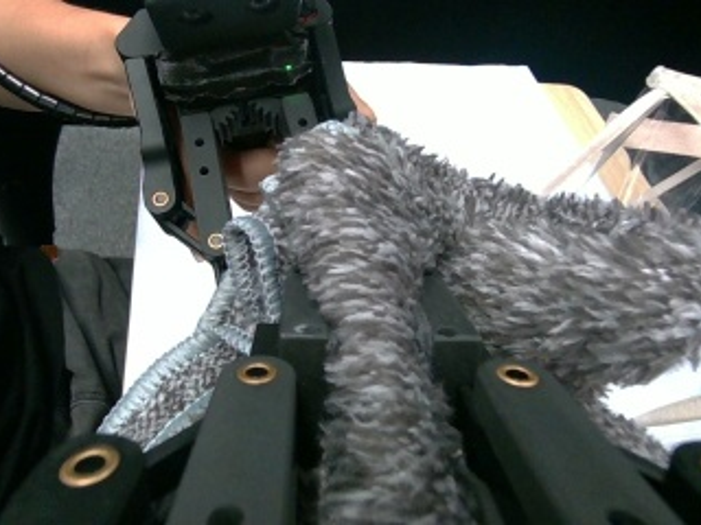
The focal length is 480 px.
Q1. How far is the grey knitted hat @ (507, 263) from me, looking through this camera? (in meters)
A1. 0.099 meters

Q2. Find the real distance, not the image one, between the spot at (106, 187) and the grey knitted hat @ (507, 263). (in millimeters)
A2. 1385 millimeters

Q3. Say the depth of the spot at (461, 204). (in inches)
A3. 4.4 inches

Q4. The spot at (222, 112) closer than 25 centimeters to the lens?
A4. Yes

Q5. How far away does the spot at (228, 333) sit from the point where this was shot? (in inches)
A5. 4.0 inches

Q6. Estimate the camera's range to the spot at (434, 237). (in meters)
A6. 0.098 meters

